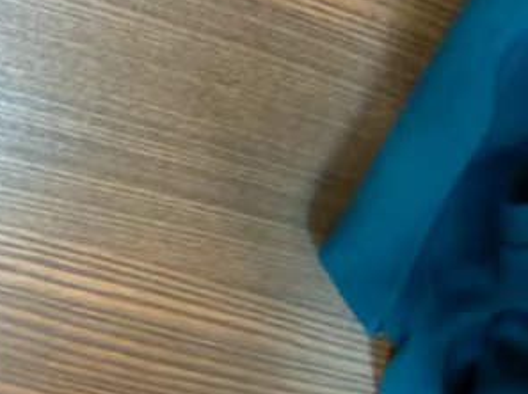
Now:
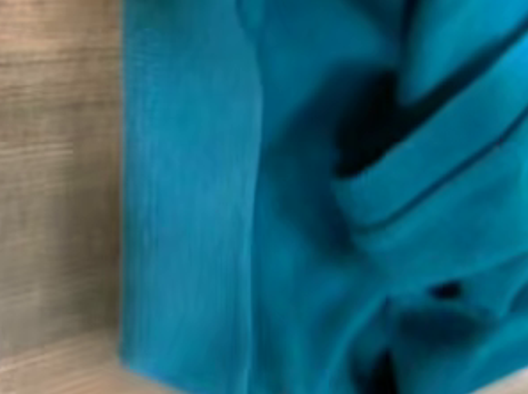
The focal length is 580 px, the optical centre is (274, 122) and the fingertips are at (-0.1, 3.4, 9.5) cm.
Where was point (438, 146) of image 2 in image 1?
out of view
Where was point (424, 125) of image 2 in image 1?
out of view
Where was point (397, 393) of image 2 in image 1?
[472, 393]
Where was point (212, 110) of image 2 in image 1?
[450, 124]
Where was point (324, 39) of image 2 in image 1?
out of view
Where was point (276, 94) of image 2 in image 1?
[493, 132]
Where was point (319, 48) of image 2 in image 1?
out of view
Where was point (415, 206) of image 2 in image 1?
out of view
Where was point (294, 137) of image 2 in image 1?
[491, 165]
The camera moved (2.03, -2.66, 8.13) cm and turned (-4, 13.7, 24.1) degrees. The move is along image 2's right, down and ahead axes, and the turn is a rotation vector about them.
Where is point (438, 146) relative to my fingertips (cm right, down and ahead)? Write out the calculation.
Same point in image 1: out of view, so can't triangulate
Depth ≈ 14.9 cm
Right of the camera = (x - centre x) × depth / focal length = (438 - 274) × 14.9 / 580 = 4.2 cm
Down from the camera = (y - centre y) × depth / focal length = (146 - 122) × 14.9 / 580 = 0.6 cm
Offset = (right, down, depth) - fingertips = (4.2, 0.6, 14.9) - (-0.1, 3.4, 9.5) = (4.3, -2.8, 5.4) cm
Would closing now pinch that exact spot? no
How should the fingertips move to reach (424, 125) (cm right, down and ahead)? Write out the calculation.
Same point in image 1: out of view, so can't triangulate
Depth ≈ 14.6 cm
Right of the camera = (x - centre x) × depth / focal length = (424 - 274) × 14.6 / 580 = 3.8 cm
Down from the camera = (y - centre y) × depth / focal length = (125 - 122) × 14.6 / 580 = 0.1 cm
Offset = (right, down, depth) - fingertips = (3.8, 0.1, 14.6) - (-0.1, 3.4, 9.5) = (3.9, -3.3, 5.1) cm
Would closing now pinch that exact spot? no
